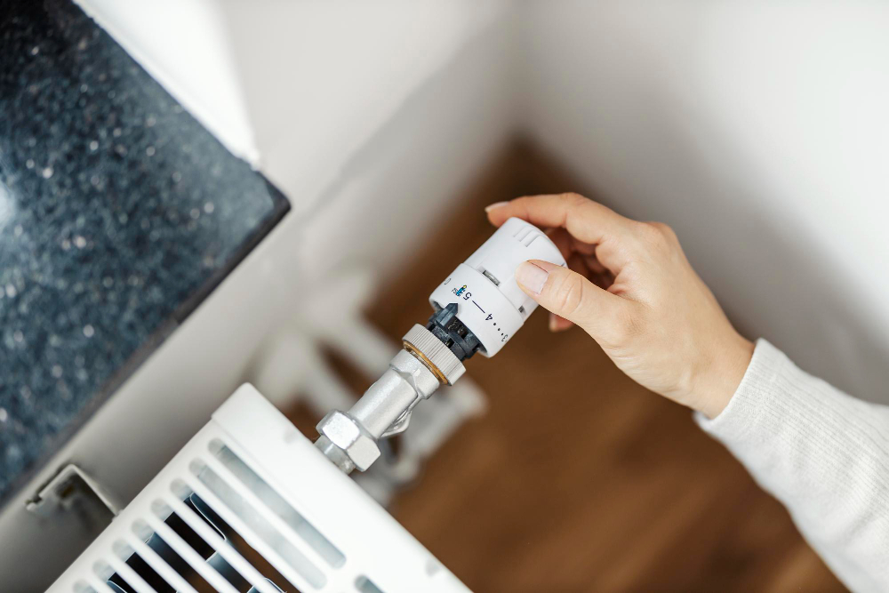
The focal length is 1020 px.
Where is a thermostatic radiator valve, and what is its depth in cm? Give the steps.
Position in the image: (443, 342)
Edges: (334, 461), (542, 232)
Apparent size = √((542 − 334)² + (461 − 232)²) = 309 px
True size ≈ 18.6 cm
Depth = focal length × true size ÷ apparent size = 1020 × 18.6 ÷ 309 = 61.4 cm
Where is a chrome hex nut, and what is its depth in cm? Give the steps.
Position in the image: (349, 438)
Edges: (324, 416), (375, 460)
Apparent size = √((375 − 324)² + (460 − 416)²) = 67 px
True size ≈ 3.9 cm
Depth = focal length × true size ÷ apparent size = 1020 × 3.9 ÷ 67 = 59.4 cm
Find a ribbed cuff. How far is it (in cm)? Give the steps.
Position in the image: (748, 396)
Edges: (718, 438), (779, 350)
Apparent size = √((779 − 718)² + (438 − 350)²) = 107 px
True size ≈ 7.1 cm
Depth = focal length × true size ÷ apparent size = 1020 × 7.1 ÷ 107 = 67.7 cm
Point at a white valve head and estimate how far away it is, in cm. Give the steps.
Position in the image: (495, 284)
Edges: (468, 328), (532, 225)
Apparent size = √((532 − 468)² + (328 − 225)²) = 121 px
True size ≈ 7.3 cm
Depth = focal length × true size ÷ apparent size = 1020 × 7.3 ÷ 121 = 61.5 cm
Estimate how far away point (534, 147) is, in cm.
92.3
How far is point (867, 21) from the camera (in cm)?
56.3
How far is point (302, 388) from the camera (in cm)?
86.7
